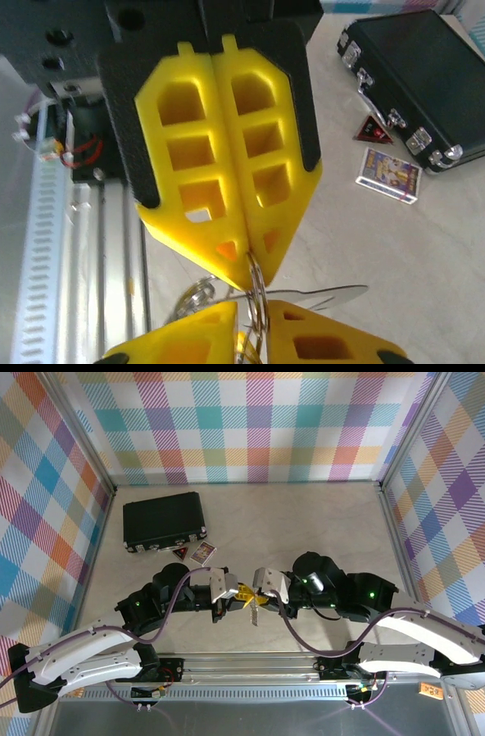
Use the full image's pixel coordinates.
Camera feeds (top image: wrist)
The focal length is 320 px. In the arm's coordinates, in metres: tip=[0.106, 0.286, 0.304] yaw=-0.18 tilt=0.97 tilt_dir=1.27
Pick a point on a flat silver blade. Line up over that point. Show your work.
Flat silver blade: pixel (332, 295)
Going straight down, the gripper lands at: (251, 319)
Offset right in the picture ≈ 0.155 m
Offset up in the picture ≈ 0.072 m
Picture right, in the arm's axes = (cos(yaw), sin(yaw)) = (cos(-0.18), sin(-0.18)) = (0.984, -0.179)
Picture up, in the arm's axes = (-sin(yaw), cos(yaw)) = (0.179, 0.984)
Move = offset right * picture right + offset up * picture up = 0.155 * (0.984, -0.179) + 0.072 * (0.179, 0.984) = (0.165, 0.043) m
New position = tip + move = (0.106, 0.286) + (0.165, 0.043) = (0.271, 0.329) m
Distance to move = sqrt(0.165^2 + 0.043^2) = 0.171 m
Lined up before moving (within 0.02 m)? 0.171 >= 0.02, so no
